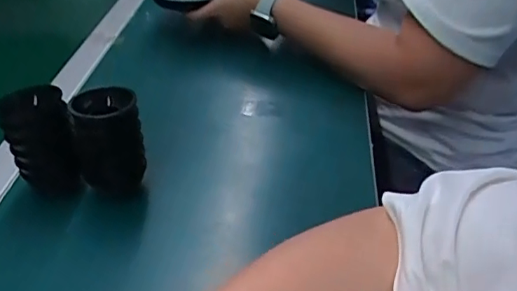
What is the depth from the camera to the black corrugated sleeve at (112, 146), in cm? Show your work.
Edges: (100, 87), (116, 193)
Actual size parallel to the image plane ≈ 10.1 cm
Size in pixels = √((116 - 100)² + (193 - 87)²) = 107 px
Focal length ≈ 540 px
Depth = focal length × actual size / size in pixels = 540 × 10.1 / 107 = 51.0 cm
